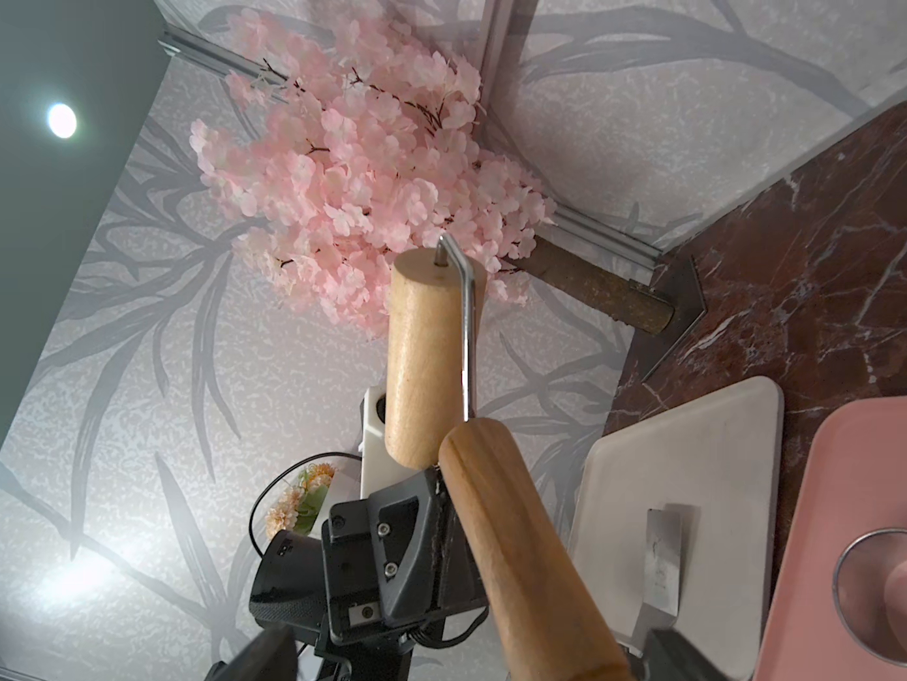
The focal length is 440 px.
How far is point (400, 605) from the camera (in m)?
0.219
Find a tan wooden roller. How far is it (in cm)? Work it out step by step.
Location: (538, 605)
Endpoints: (496, 623), (587, 593)
Size in the image = sqrt((587 - 496)^2 + (623 - 593)^2) = 96 px
Physical size ≈ 2.4 cm
Depth = focal length * physical size / size in the image = 440 * 2.4 / 96 = 11.0 cm
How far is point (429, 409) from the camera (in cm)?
19.9
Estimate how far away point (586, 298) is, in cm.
67.1
